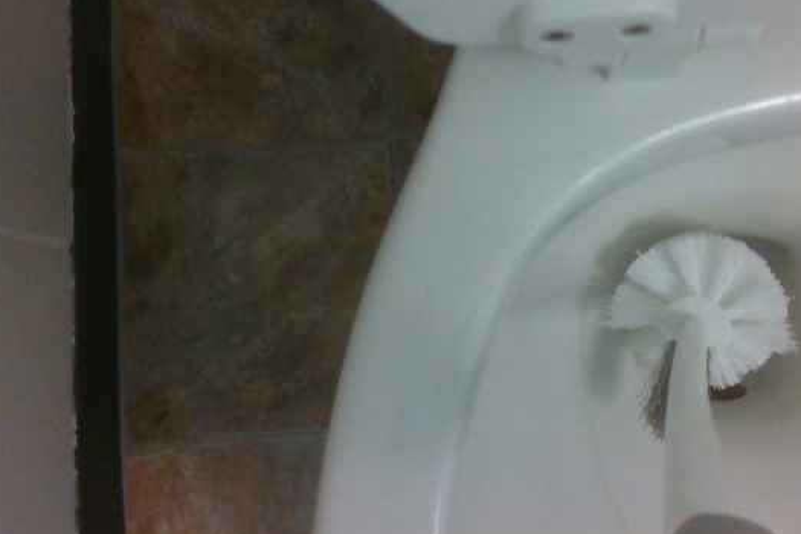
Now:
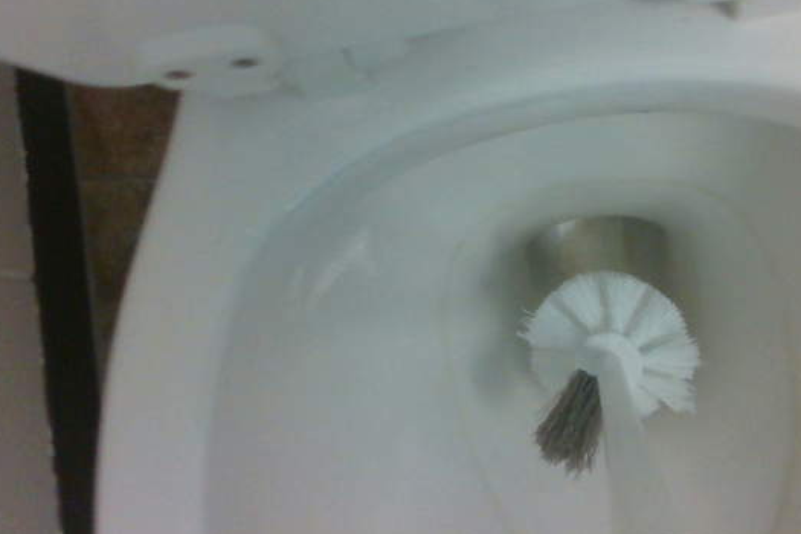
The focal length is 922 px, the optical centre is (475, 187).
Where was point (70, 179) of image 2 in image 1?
[107, 144]
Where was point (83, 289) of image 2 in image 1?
[112, 265]
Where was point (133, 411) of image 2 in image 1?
[409, 415]
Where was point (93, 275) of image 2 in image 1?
[123, 251]
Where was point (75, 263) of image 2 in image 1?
[106, 236]
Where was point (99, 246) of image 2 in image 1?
[132, 220]
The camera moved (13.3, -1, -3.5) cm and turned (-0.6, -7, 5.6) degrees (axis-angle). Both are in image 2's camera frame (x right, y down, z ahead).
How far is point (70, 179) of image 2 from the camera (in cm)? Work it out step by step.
Match in image 1: (107, 144)
Lens distortion: small
Corrected for the turn = (107, 144) rotated by (0.6, 7, -5.6) degrees = (229, 166)
Disparity in x = 229 - 70 = 159 px
Pixels from centre = 229 - 475 = -246 px
Depth = (focal length * move right - pixels from centre * move ahead) / disparity = (922 * 13.3 - (-246) * (-3.5)) / 159 = (12262.6 - 861) / 159 = 11401.6 / 159 = 71.7 cm
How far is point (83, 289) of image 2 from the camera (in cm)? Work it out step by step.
Match in image 1: (112, 265)
Lens distortion: small
Corrected for the turn = (112, 265) rotated by (0.6, 7, -5.6) degrees = (245, 281)
Disparity in x = 245 - 83 = 162 px
Pixels from centre = 245 - 475 = -230 px
Depth = (focal length * move right - pixels from centre * move ahead) / disparity = (922 * 13.3 - (-230) * (-3.5)) / 162 = (12262.6 - 805) / 162 = 11457.6 / 162 = 70.7 cm
